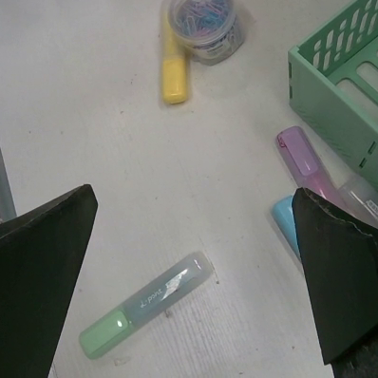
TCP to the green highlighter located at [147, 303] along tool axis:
13 mm
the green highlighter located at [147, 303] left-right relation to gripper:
left
